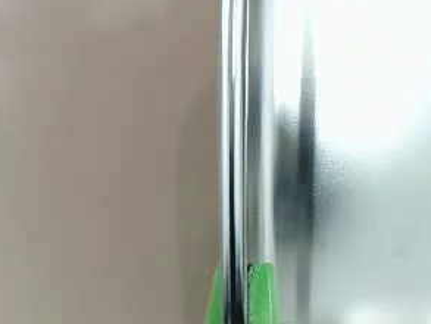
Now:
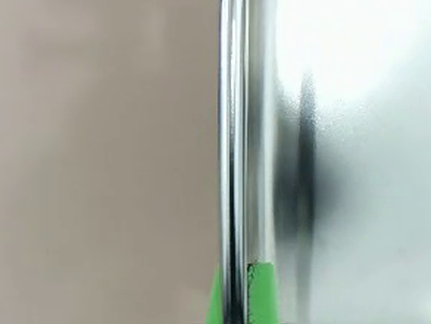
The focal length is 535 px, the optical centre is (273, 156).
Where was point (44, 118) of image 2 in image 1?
[74, 236]
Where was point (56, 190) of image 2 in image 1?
out of view
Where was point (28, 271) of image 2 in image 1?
out of view
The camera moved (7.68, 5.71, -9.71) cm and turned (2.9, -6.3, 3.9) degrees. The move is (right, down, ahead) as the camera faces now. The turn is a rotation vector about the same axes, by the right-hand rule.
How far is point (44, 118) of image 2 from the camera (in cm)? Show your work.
In image 1: (74, 236)
Lens distortion: too large to triangulate
Depth by eye ≈ 26.3 cm
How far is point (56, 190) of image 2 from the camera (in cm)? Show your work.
In image 1: out of view, so can't triangulate
Depth by eye ≈ 27.3 cm
